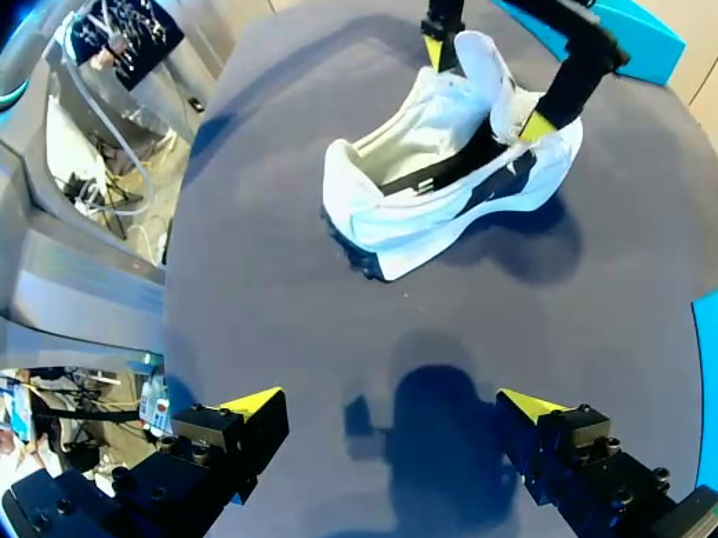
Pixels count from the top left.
From where this photo was taken, how far away is the tongue at <483, 72>? Use meters. Reply in plain English.
Maybe 0.170 meters.
From where this photo was taken, how far away is pixel <199, 341>? Use meters. Reply in plain English.
Maybe 0.292 meters.
From where this photo was taken, how far away is pixel <526, 224>? Use meters. Reply in plain English.
Maybe 0.242 meters.
From where this photo was taken, how far away is pixel <511, 373>? Use meters. Reply in plain English.
Maybe 0.207 meters.
